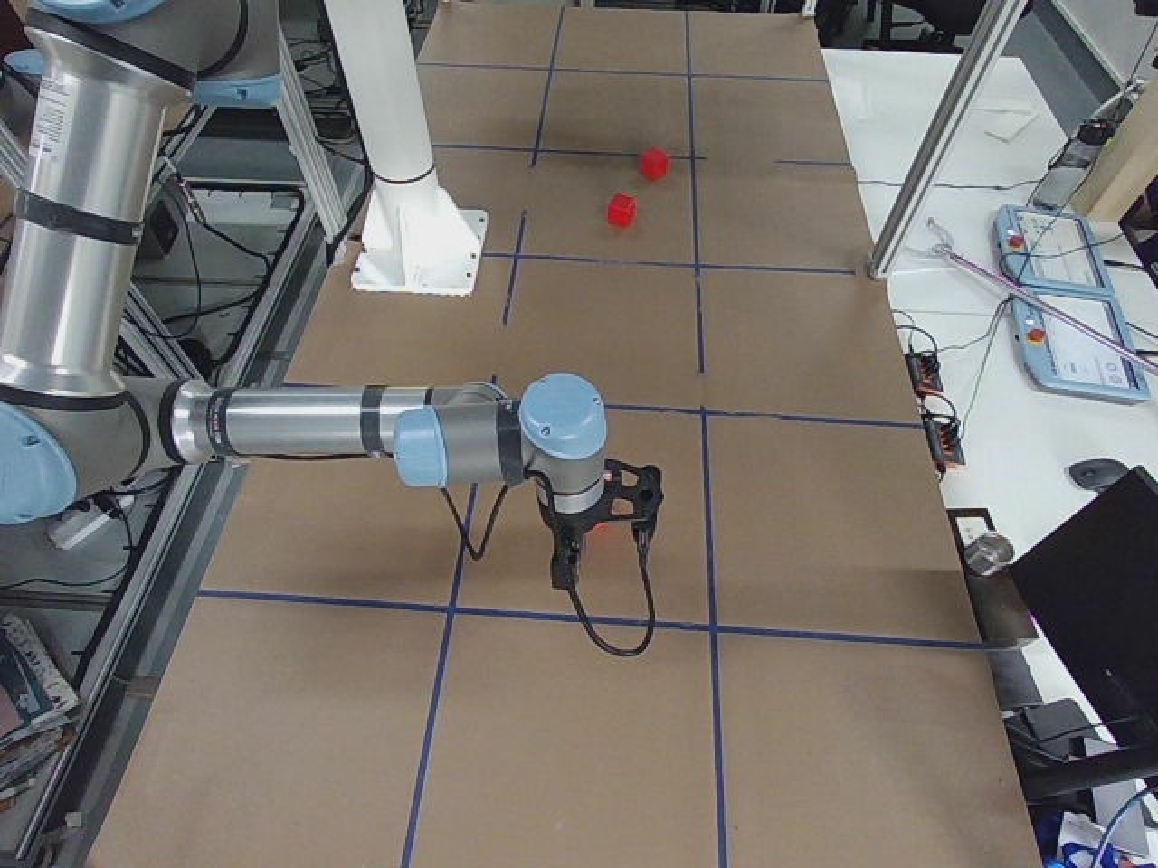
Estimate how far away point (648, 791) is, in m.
0.887
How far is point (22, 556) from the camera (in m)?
1.858
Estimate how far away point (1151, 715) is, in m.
0.826
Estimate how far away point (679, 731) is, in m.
0.927
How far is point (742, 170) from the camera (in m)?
1.673
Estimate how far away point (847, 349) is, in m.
1.330
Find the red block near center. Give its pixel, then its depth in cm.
(621, 208), 151.8 cm
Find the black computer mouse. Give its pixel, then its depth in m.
(1095, 474), 1.257 m
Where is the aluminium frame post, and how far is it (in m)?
(996, 31), 1.018 m
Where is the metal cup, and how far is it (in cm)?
(987, 554), 108.6 cm
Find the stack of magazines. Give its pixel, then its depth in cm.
(38, 707), 152.8 cm
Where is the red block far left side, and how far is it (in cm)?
(654, 161), 162.0 cm
